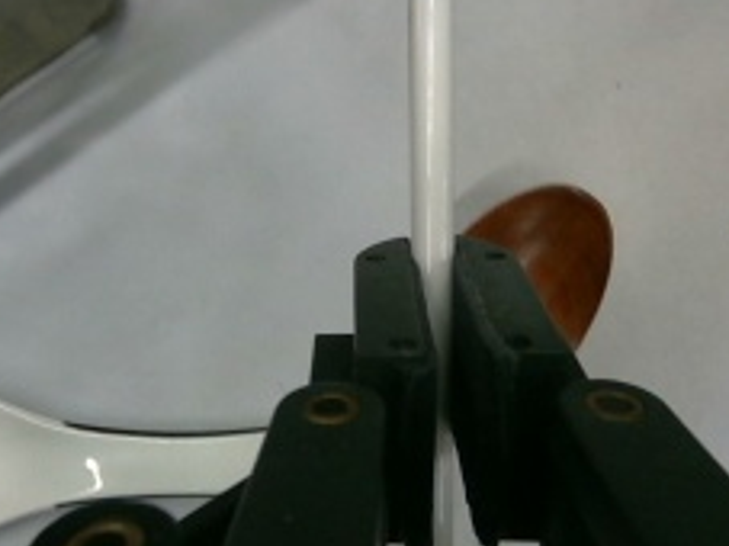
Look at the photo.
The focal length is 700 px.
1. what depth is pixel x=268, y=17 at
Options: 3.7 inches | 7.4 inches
7.4 inches
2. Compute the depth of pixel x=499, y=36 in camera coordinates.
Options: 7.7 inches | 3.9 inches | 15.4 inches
7.7 inches
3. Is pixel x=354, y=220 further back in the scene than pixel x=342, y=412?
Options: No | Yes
Yes
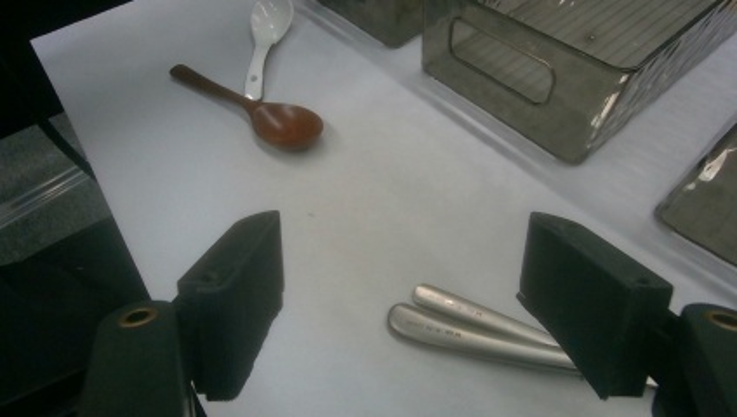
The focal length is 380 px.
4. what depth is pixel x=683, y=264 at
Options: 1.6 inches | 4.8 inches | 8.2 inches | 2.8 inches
8.2 inches
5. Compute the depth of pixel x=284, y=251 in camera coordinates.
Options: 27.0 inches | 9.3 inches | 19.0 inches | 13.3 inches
9.3 inches
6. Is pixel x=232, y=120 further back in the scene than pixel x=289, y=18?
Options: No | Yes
No
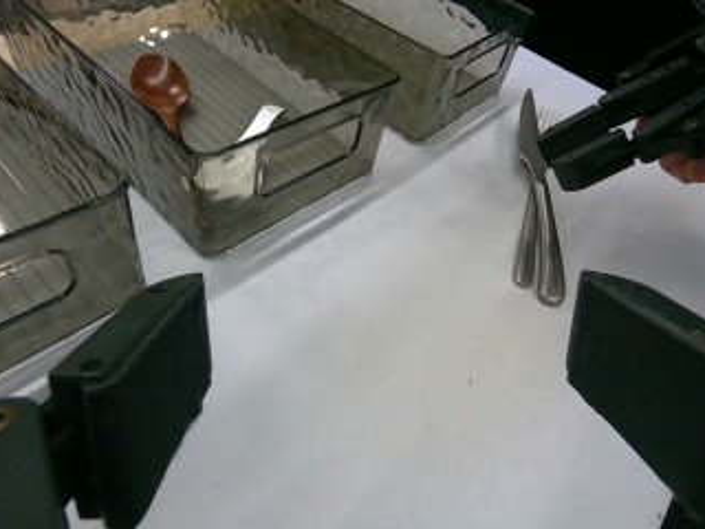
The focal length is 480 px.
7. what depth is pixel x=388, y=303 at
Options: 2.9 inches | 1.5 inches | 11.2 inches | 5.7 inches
11.2 inches
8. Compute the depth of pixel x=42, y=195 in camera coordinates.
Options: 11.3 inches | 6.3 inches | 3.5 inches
11.3 inches
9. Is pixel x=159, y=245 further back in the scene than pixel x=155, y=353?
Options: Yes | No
Yes
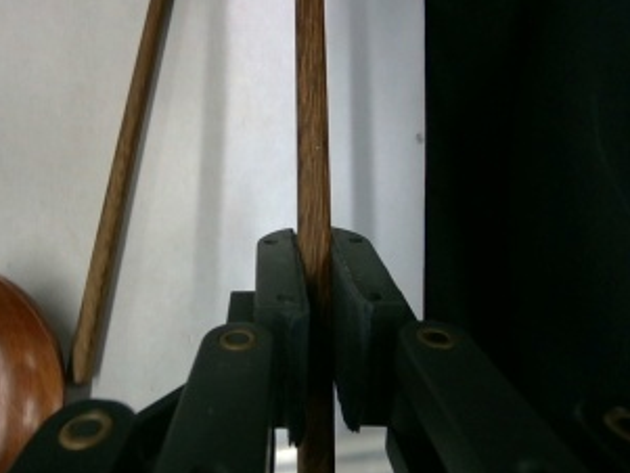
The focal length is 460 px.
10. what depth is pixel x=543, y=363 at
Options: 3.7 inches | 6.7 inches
6.7 inches
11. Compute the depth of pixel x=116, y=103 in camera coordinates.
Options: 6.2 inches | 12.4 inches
6.2 inches
